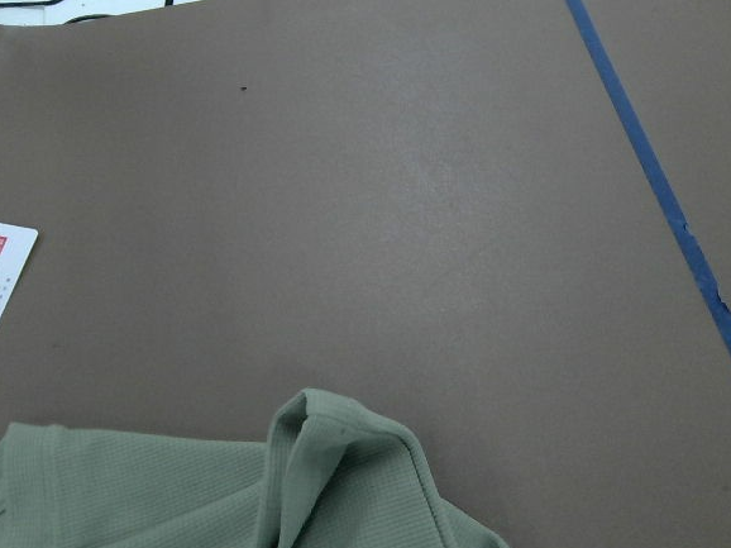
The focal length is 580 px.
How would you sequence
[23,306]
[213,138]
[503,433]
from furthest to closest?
[213,138] → [23,306] → [503,433]

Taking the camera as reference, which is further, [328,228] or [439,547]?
[328,228]

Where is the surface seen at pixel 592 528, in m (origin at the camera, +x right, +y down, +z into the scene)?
(0.098, 0.110, 0.252)

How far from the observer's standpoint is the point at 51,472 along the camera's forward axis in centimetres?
26.8

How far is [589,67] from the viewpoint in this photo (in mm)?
348

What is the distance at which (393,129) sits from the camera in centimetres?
33.6

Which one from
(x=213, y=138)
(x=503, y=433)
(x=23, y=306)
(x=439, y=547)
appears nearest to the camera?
(x=439, y=547)

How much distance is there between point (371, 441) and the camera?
26.1 centimetres

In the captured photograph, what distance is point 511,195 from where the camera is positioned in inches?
12.46

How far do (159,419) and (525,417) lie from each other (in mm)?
170

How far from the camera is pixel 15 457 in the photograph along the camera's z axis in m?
0.271

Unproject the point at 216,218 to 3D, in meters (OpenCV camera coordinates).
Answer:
(-0.080, -0.030, 0.317)

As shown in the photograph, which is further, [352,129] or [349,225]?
[352,129]

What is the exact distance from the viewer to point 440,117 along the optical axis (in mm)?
338

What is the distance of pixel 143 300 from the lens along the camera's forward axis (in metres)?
0.301

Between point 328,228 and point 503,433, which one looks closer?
point 503,433

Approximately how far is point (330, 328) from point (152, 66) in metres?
0.204

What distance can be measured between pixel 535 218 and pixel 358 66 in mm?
143

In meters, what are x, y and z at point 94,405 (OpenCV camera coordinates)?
(-0.128, 0.062, 0.280)

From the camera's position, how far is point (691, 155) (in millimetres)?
322

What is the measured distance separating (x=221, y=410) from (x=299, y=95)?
18.7 centimetres

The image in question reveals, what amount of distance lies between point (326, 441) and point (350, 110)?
0.189 meters

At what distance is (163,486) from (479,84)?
0.899 ft
